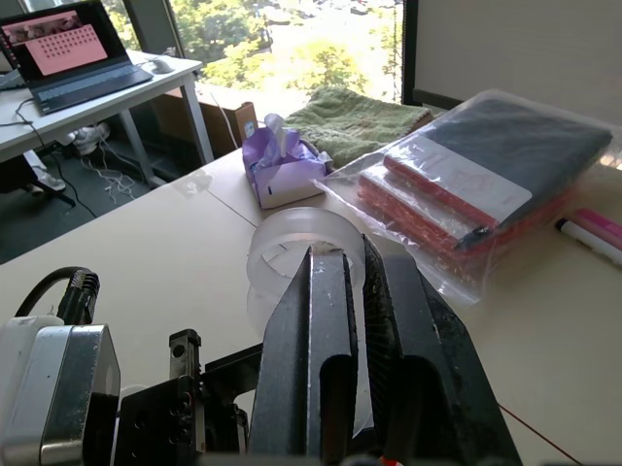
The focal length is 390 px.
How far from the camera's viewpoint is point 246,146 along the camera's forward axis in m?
0.541

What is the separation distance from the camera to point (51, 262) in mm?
487

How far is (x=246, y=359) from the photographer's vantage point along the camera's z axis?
0.162m

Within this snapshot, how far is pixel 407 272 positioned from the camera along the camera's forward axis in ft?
0.255

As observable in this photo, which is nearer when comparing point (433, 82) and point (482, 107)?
point (482, 107)

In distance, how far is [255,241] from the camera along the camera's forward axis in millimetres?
112

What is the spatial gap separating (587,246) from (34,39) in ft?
4.455

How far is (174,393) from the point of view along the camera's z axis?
13.9cm

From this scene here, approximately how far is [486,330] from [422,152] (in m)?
0.206

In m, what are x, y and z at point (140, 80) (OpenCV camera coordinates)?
(-0.458, -0.424, 1.057)

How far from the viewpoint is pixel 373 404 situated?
6.9cm

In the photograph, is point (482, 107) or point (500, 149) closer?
point (500, 149)

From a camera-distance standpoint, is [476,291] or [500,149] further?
[500,149]

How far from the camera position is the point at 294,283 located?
0.077 meters

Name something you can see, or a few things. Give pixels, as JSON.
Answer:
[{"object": "white plunger", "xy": [296, 244]}]

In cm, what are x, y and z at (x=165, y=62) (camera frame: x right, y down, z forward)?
(-42.1, -51.5, 115.0)

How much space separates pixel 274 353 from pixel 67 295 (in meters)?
0.100

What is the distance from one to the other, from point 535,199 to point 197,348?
0.349 meters
